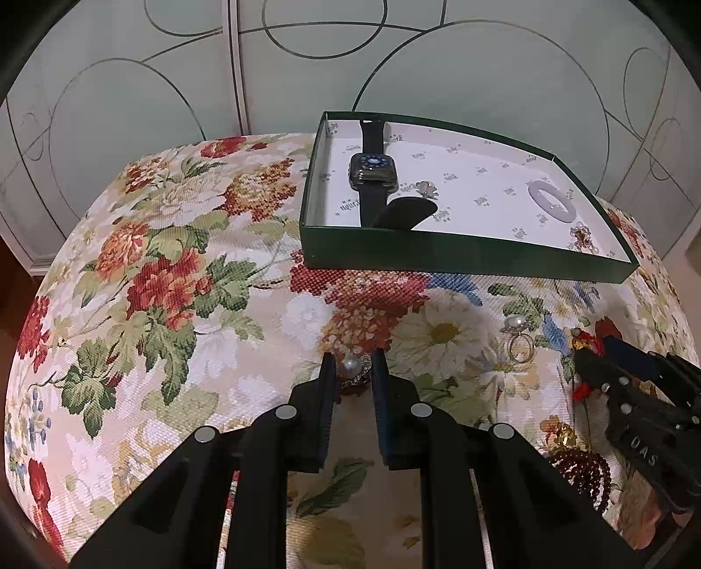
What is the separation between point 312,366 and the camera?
130 millimetres

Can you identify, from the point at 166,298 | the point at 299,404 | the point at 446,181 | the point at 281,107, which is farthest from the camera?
the point at 281,107

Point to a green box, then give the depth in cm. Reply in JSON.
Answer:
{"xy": [460, 258], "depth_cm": 15.6}

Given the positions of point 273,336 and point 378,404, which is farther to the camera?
point 273,336

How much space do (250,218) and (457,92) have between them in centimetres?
31.2

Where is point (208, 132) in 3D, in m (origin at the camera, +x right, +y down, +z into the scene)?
(-0.222, -0.246, 0.312)

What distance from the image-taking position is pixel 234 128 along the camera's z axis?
1.025ft

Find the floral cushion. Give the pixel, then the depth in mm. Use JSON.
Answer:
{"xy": [175, 285], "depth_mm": 152}

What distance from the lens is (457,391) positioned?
0.126 metres

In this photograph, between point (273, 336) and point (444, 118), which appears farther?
point (444, 118)

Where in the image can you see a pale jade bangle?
[549,201]

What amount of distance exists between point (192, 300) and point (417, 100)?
349 mm

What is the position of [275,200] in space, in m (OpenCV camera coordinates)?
(-0.064, -0.076, 0.204)

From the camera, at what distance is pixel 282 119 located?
1.017ft

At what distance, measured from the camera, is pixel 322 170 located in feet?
0.747

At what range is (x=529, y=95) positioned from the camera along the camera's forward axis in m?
0.241

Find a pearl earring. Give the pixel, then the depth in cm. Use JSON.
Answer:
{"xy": [351, 367], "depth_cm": 13.1}

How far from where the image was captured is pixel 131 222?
0.621 ft

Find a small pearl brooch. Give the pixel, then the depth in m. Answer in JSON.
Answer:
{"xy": [425, 188], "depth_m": 0.221}

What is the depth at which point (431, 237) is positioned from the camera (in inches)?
5.52

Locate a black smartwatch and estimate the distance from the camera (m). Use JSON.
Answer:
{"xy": [373, 173], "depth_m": 0.200}

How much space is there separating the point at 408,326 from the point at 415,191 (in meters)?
0.133

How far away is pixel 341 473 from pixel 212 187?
251mm
